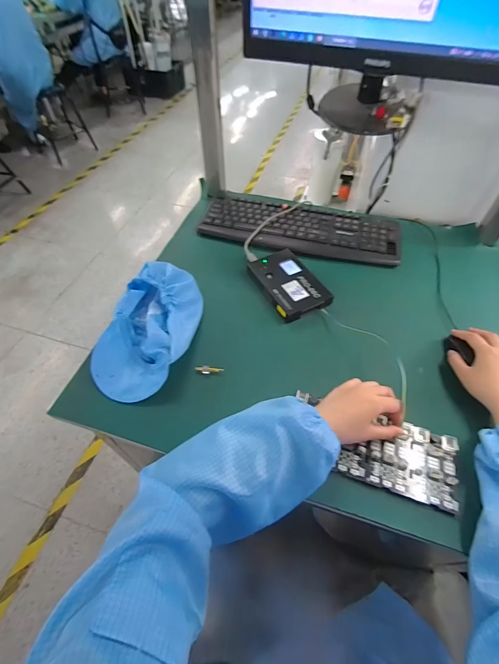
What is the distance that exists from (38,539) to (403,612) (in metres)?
1.038

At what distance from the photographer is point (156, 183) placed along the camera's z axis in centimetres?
232.1

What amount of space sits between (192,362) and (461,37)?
60.0 centimetres

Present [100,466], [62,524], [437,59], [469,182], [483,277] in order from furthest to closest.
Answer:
1. [100,466]
2. [62,524]
3. [469,182]
4. [483,277]
5. [437,59]

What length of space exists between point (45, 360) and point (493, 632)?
1.541 m

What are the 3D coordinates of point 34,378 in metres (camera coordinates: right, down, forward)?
(-0.883, 0.193, 1.312)

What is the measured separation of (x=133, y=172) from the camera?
223.9 centimetres

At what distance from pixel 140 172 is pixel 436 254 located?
2210 millimetres

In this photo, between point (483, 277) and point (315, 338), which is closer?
point (315, 338)

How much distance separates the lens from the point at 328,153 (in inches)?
64.55

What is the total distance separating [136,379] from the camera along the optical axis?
494mm

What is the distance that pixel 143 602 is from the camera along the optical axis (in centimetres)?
27.1

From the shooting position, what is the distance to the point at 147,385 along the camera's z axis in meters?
0.487

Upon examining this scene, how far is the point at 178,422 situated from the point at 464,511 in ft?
1.270

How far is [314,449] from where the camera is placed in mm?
385

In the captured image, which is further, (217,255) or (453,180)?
(453,180)

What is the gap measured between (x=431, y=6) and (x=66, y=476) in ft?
4.783

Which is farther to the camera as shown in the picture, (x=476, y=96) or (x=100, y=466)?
(x=100, y=466)

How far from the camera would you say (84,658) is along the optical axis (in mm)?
228

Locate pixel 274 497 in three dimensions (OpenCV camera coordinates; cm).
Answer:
(3.0, 19.9, 38.4)

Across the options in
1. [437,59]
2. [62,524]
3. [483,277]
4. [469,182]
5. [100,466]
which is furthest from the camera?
[100,466]

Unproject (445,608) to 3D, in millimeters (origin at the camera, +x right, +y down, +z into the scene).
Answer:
(333, 470, 541)

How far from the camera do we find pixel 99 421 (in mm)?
461
